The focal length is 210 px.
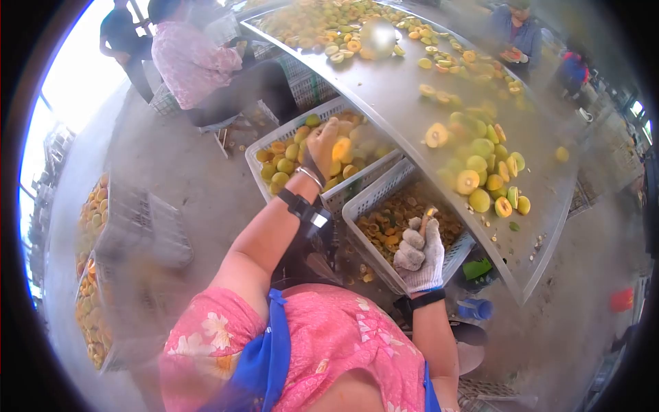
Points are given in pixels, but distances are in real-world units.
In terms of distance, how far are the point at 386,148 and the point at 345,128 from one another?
12.72 inches

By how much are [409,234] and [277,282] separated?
307 mm

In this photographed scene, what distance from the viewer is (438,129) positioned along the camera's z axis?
0.511 meters

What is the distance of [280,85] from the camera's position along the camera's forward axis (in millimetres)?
805

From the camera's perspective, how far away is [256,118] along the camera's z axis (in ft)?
3.736

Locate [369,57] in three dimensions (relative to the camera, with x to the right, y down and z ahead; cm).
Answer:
(12.8, -62.6, 72.6)

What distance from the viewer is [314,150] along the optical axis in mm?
393

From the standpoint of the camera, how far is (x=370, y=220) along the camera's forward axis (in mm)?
768

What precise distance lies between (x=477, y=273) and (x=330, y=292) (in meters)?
0.605

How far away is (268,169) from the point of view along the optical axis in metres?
0.705

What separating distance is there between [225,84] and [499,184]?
103.2cm

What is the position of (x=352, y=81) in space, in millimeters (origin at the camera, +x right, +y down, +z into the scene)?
(49, -456, 682)

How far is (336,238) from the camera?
54.5 centimetres

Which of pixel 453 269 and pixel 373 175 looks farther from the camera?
pixel 373 175

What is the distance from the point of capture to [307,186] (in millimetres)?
392

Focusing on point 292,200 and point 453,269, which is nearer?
point 292,200

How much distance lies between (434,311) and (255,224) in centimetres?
36.1

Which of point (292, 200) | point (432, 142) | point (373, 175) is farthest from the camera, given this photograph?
point (373, 175)

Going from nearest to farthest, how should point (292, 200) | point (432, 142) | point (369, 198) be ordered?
point (292, 200)
point (432, 142)
point (369, 198)

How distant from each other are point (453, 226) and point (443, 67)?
0.685 meters

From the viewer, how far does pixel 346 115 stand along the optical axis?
0.826 meters

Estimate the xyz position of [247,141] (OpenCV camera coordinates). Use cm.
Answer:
(-52.2, -35.8, 107.0)
